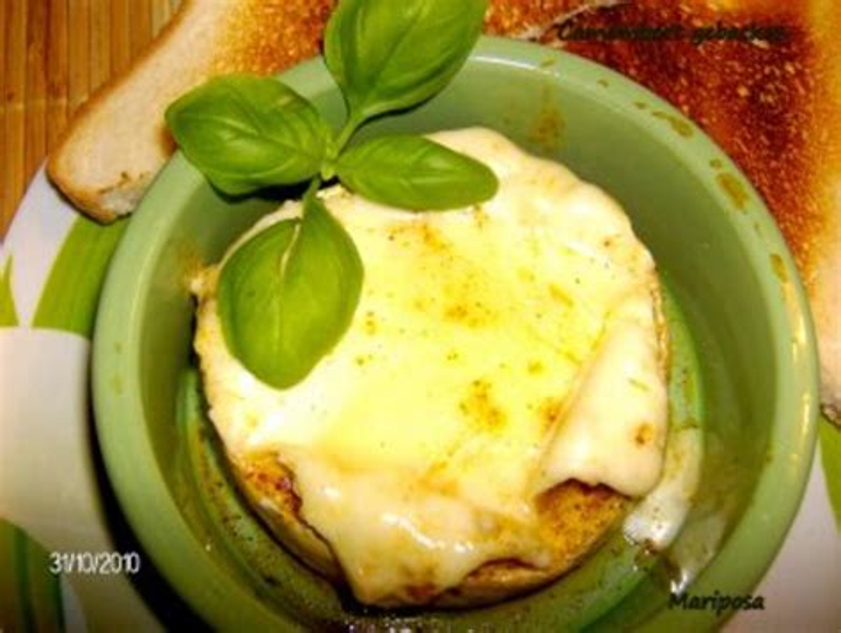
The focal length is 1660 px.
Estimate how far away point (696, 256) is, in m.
0.31
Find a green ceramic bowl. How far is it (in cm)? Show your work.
Pixel: (696, 273)
Edge pixels: (100, 422), (802, 305)
Size in pixels = √((802 − 100)² + (422 − 305)²) = 712 px
Real size ≈ 12.7 cm
Distance from the camera = focal length × real size ÷ size in pixels = 1660 × 12.7 ÷ 712 = 29.6 cm
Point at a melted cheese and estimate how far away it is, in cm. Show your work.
Pixel: (463, 375)
Edge pixels: (304, 516), (630, 229)
Size in pixels = √((630 − 304)² + (516 − 229)²) = 434 px
Real size ≈ 7.4 cm
Distance from the camera = focal length × real size ÷ size in pixels = 1660 × 7.4 ÷ 434 = 28.3 cm
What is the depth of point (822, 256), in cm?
35.0
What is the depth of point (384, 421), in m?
0.28
